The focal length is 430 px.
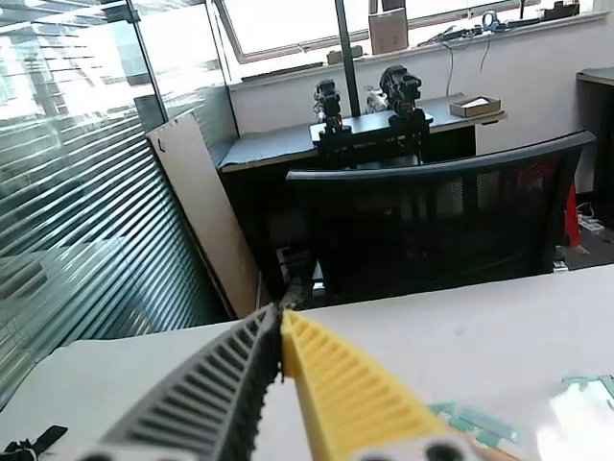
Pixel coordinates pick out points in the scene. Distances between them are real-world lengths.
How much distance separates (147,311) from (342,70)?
5.000 ft

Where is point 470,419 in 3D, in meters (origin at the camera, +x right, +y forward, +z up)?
(0.163, 0.437, -0.187)

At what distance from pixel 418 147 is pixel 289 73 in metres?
0.990

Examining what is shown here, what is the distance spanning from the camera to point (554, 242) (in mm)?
791

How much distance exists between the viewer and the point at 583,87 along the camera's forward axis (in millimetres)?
2143

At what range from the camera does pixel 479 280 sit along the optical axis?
0.820 metres

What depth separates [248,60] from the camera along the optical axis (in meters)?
2.277

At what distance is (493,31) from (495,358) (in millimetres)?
1994

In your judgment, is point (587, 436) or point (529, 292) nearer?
point (587, 436)

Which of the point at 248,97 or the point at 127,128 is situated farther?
the point at 248,97

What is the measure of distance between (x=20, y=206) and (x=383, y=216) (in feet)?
1.985

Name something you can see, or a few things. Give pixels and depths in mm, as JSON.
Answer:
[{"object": "stationery", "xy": [472, 423], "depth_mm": 432}]

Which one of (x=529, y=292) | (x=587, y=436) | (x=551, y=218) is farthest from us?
(x=551, y=218)

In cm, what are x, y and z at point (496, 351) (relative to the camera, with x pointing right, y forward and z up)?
(22.3, 51.5, -14.0)

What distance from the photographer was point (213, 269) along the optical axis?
130.2cm

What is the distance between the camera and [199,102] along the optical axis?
167.4cm

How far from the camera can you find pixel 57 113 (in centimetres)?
85.2

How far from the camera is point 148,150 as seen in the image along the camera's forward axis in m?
1.159
